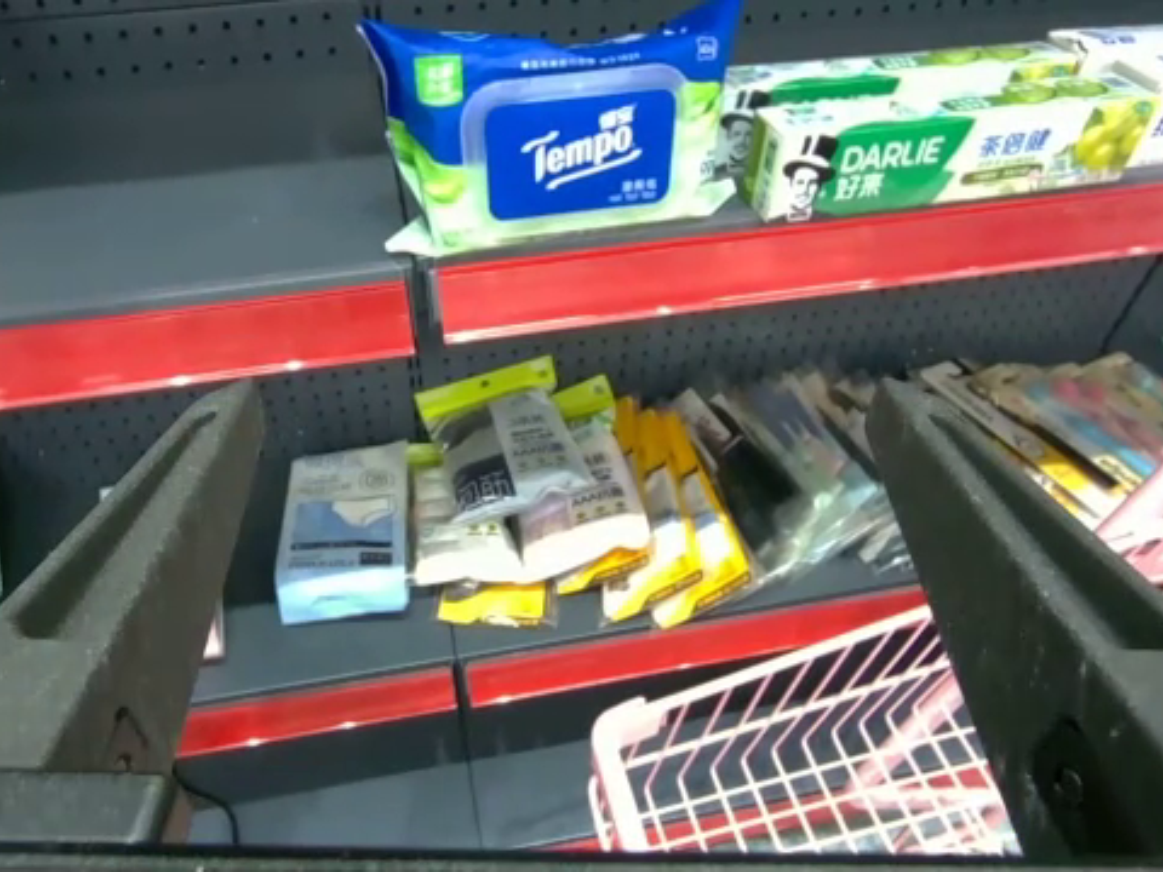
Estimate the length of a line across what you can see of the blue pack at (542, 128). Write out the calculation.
Physical span ≈ 16.6 cm
Opposite edges: (390, 138), (717, 118)
Span in pixels = √((717 - 390)² + (138 - 118)²) = 328 px
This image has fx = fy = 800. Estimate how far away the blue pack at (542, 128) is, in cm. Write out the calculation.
Depth = focal length × physical span / span in pixels = 800 × 16.6 / 328 = 40.5 cm
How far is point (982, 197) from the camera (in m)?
0.468
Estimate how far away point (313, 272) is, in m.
0.416
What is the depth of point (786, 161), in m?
0.419
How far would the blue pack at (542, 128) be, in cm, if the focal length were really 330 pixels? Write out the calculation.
Depth = focal length × physical span / span in pixels = 330 × 16.6 / 328 = 16.7 cm
